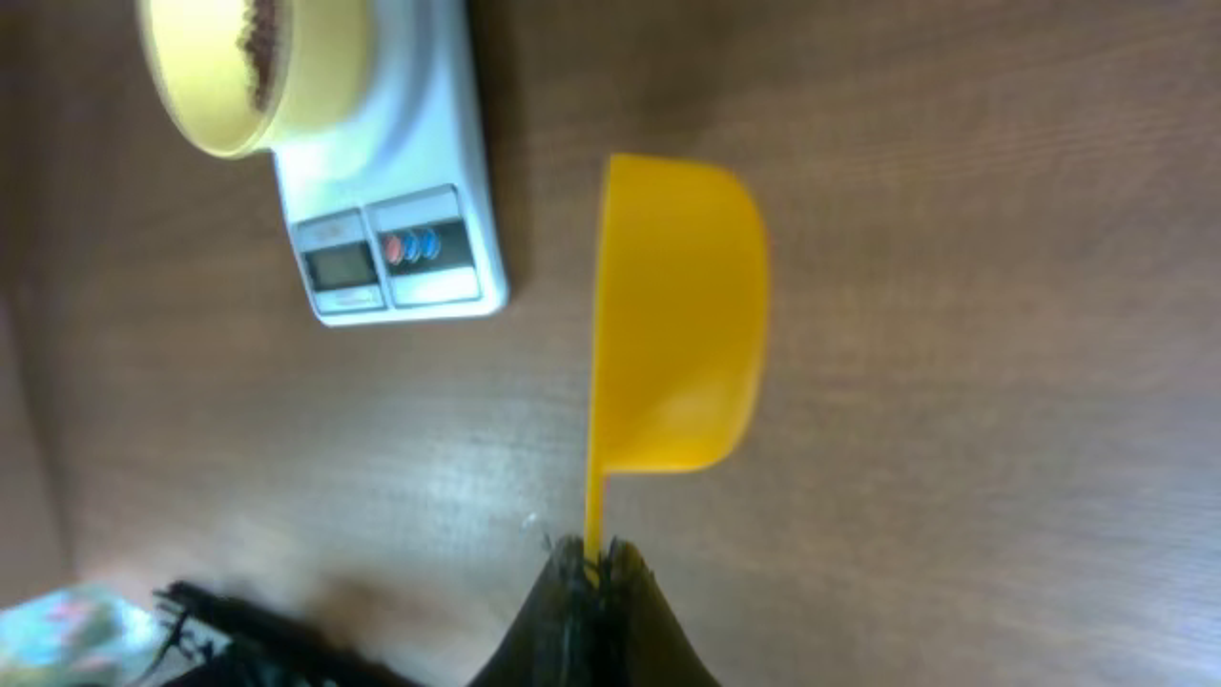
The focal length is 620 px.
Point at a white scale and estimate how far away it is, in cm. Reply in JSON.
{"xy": [384, 180], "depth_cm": 30.7}
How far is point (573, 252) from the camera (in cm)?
28.1
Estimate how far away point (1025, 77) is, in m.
0.180
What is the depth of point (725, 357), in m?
0.101
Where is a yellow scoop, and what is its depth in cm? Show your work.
Pixel: (680, 317)
Edge pixels: (594, 356), (760, 367)
Span in pixels = √((760 − 594)² + (367 − 356)²) = 166 px
True span ≈ 2.8 cm
Depth = focal length × true span ÷ span in pixels = 620 × 2.8 ÷ 166 = 10.5 cm
